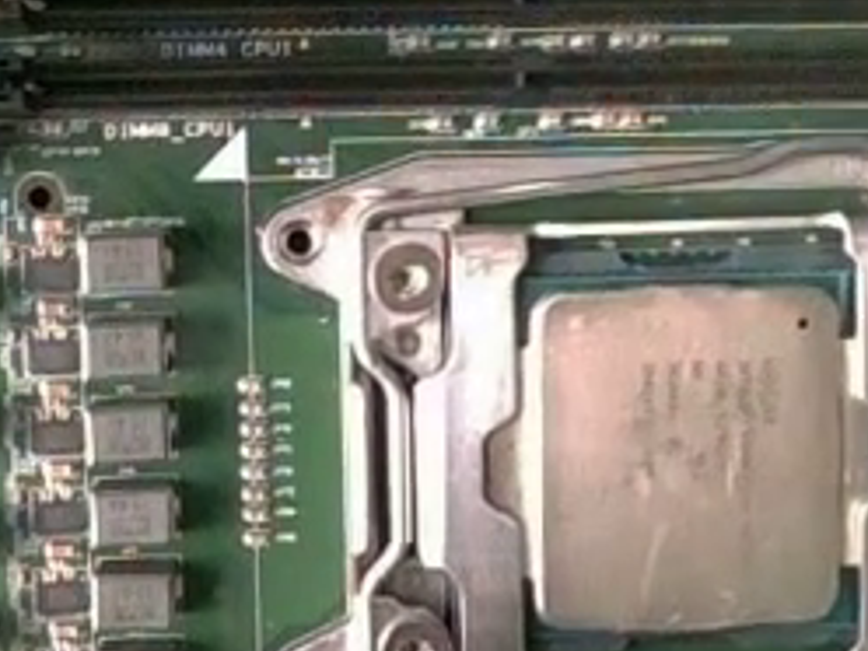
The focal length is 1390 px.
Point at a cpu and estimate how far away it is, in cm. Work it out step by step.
Location: (708, 456)
Edges: (679, 288), (679, 631)
Size in the image = 631 - 288 = 343 px
Actual size ~ 4.3 cm
Depth = focal length * actual size / size in the image = 1390 * 4.3 / 343 = 17.4 cm
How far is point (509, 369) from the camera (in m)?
0.17
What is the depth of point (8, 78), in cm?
16.3
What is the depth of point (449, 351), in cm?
17.2
